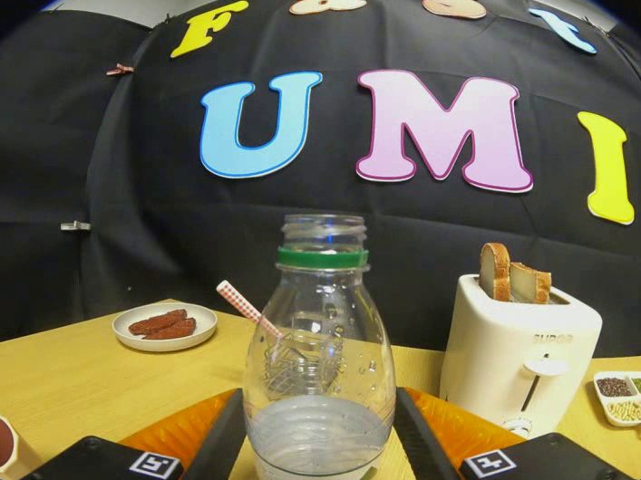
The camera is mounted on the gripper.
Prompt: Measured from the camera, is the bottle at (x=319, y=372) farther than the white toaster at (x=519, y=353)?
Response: No.

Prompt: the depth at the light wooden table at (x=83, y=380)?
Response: 253 mm.

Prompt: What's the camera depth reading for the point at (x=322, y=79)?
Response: 578 mm.

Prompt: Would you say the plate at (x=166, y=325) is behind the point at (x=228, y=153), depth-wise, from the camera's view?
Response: No.

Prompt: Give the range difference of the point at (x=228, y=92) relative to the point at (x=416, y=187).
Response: 137 mm.

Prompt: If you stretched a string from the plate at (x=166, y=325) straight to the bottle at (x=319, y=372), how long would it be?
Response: 460 mm.

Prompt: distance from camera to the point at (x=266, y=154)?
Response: 622 mm.

